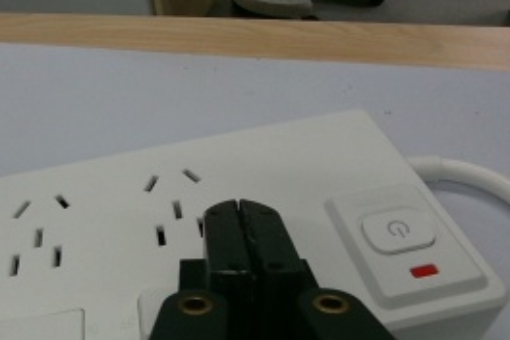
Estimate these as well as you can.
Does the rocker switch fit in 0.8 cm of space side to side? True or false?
false
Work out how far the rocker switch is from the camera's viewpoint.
11 cm
